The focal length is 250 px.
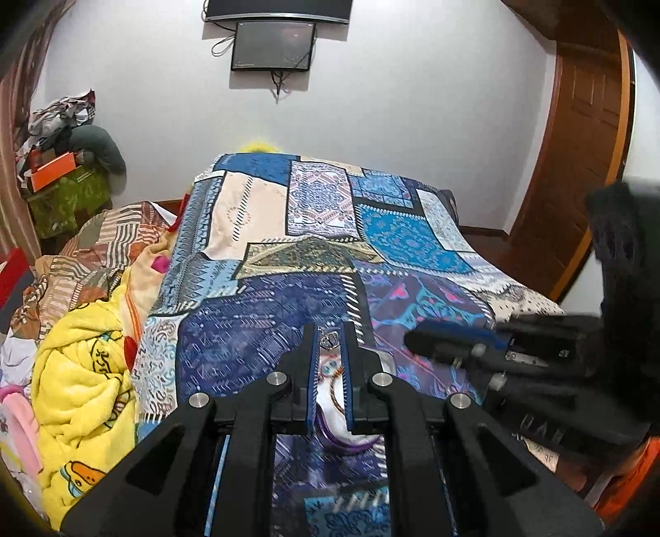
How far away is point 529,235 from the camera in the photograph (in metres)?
1.595

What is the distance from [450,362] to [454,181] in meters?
1.786

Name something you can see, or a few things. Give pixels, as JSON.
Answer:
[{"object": "small silver ring", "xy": [330, 341]}]

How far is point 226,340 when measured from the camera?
23.0 cm

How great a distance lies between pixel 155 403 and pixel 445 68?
5.952 ft

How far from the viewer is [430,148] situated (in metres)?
1.397

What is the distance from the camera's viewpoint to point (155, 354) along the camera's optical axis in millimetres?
227

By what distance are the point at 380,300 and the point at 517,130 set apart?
2.033m

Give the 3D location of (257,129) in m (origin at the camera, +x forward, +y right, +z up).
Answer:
(1.173, -0.393, 0.731)

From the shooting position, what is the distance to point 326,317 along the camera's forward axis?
27.3 centimetres

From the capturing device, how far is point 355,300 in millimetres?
294

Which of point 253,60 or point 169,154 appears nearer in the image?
point 253,60

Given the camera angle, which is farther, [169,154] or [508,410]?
[169,154]

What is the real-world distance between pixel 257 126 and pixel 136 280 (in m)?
1.110

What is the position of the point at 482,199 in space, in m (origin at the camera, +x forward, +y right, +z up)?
(1.704, 1.198, 0.526)

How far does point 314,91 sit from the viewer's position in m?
1.098

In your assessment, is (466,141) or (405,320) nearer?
(405,320)

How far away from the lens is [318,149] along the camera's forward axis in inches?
51.66
